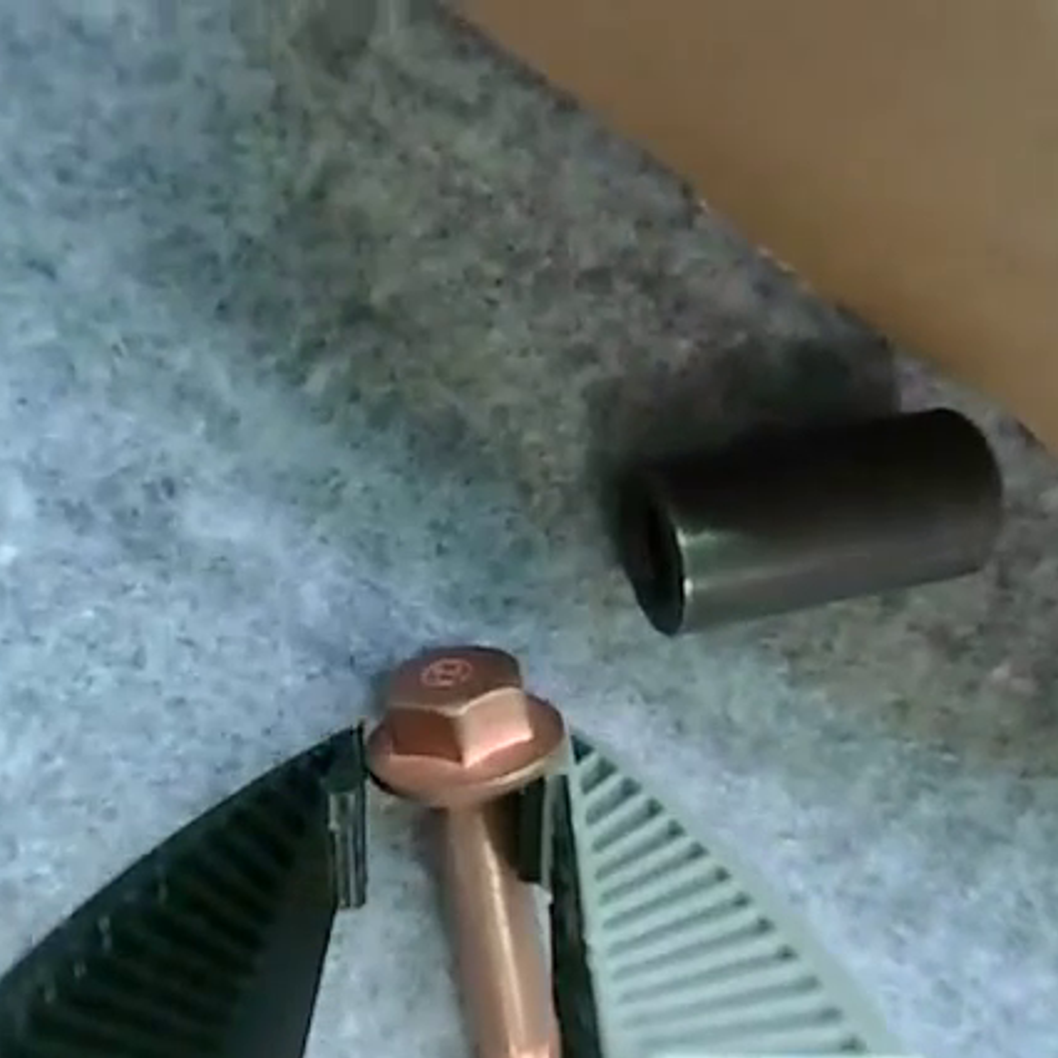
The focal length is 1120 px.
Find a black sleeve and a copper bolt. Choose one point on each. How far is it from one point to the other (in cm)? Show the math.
Black sleeve: pixel (810, 517), depth ~ 10.7 cm
Copper bolt: pixel (470, 736), depth ~ 10.7 cm
Offset in the image plane ~ 3.8 cm
Depth offset = 10.7 - 10.7 = 0.0 cm
Total distance = sqrt(offset in the image plane**2 + depth offset**2) = sqrt(3.8**2 + 0.0**2) = 3.8 cm
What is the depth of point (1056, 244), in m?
0.07
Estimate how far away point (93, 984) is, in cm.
8.7
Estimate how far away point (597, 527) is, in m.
0.12
